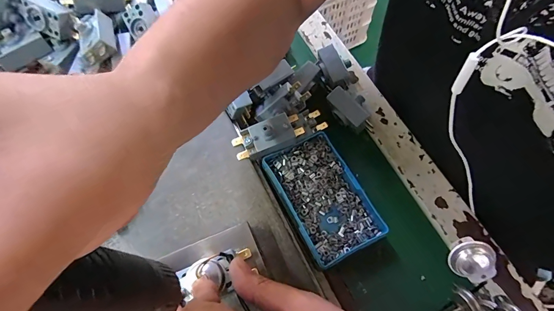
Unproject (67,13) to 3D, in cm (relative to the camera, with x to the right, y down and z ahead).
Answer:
(-20.3, -13.8, 31.7)

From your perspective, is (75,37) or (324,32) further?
(324,32)

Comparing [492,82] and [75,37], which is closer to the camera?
[492,82]

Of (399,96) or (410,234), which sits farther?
(399,96)

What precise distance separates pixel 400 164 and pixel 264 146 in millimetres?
142

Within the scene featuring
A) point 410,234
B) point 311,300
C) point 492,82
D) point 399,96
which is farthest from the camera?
point 399,96

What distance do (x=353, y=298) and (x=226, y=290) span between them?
12.3 centimetres

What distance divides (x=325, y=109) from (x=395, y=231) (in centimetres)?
14.3

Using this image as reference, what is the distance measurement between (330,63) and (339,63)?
10 millimetres

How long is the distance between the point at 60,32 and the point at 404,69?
0.35m

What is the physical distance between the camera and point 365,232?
29.9cm

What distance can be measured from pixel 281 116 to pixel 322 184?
7.7cm

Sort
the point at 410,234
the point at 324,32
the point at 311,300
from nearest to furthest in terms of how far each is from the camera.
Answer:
the point at 311,300 → the point at 410,234 → the point at 324,32

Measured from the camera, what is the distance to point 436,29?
329 millimetres

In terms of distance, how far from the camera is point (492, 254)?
206 millimetres

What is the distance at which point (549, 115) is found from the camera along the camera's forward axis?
21.8cm

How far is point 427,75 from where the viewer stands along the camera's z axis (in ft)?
1.11

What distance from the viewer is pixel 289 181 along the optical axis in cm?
31.6

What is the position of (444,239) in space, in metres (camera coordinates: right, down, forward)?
(0.154, 0.077, 0.301)

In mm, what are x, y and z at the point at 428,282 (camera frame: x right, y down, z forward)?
(133, 112, 287)

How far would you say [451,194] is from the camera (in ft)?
1.04

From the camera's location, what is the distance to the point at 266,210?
0.951ft

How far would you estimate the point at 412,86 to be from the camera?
0.34m
